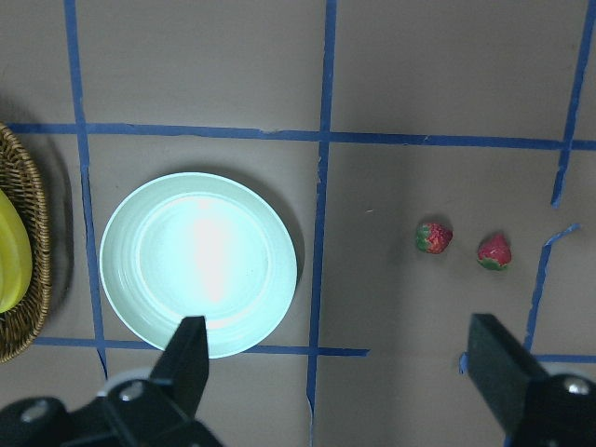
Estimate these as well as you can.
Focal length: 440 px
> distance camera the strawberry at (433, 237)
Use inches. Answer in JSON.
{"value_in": 16.7}
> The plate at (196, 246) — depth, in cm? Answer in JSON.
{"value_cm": 45.0}
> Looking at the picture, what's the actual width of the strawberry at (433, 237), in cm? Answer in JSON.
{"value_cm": 3.4}
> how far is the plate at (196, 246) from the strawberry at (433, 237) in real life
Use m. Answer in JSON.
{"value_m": 0.239}
